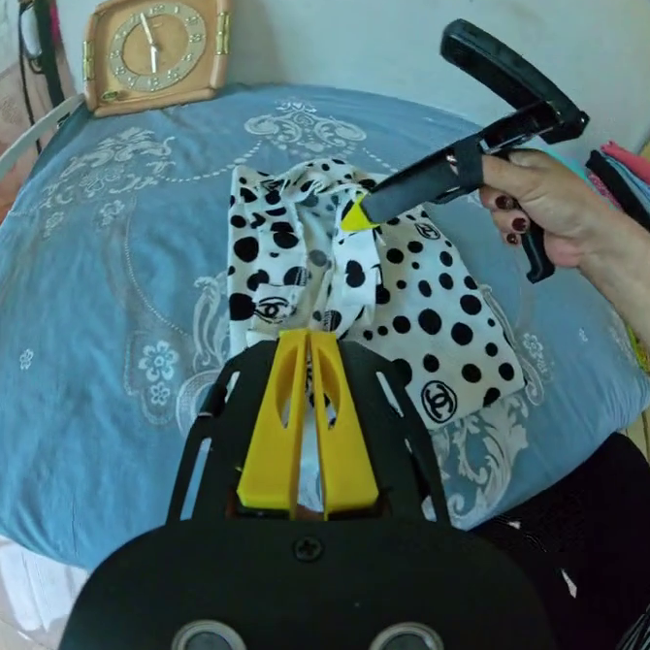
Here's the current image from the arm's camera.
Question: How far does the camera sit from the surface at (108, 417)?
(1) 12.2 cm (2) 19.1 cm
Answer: (2)

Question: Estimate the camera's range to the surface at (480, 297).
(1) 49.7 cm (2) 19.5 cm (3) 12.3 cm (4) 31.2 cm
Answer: (4)

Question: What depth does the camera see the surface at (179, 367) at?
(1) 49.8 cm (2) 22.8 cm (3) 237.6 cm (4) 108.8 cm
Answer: (2)

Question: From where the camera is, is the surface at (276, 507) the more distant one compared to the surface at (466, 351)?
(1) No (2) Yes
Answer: (1)

